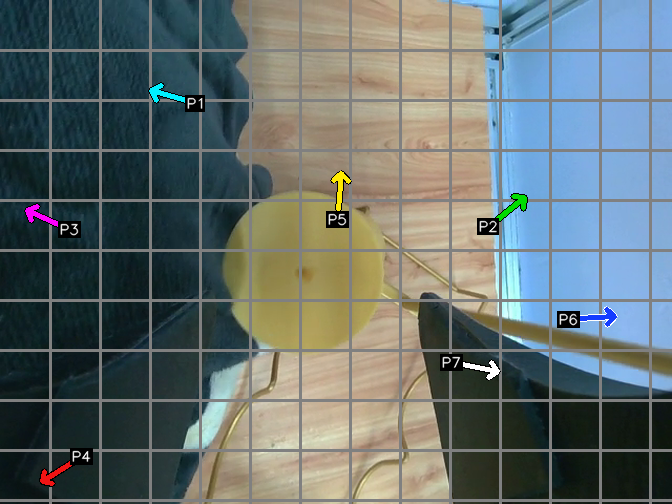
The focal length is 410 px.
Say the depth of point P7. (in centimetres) 8.0 cm.
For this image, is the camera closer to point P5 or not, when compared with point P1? No.
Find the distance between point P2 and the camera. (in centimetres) 51.6 cm.
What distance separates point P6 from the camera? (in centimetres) 42.3 cm.
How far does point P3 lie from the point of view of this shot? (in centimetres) 11.4 cm.
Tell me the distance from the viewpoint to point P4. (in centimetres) 6.4 cm.
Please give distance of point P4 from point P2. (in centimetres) 54.6 cm.
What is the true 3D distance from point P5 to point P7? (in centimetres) 32.6 cm.
